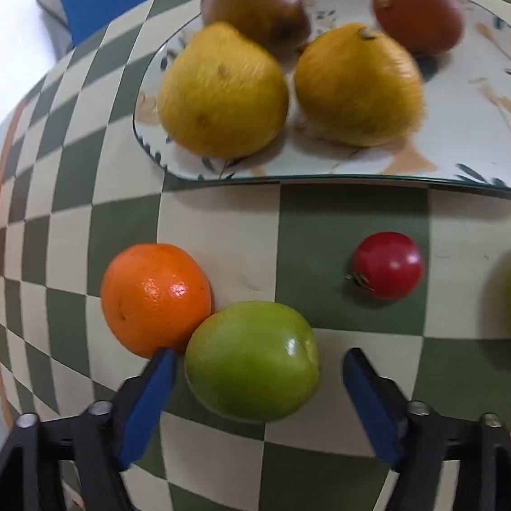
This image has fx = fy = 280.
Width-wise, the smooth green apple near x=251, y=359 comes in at 5.5 cm.
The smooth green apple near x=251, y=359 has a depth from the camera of 9.9 cm.
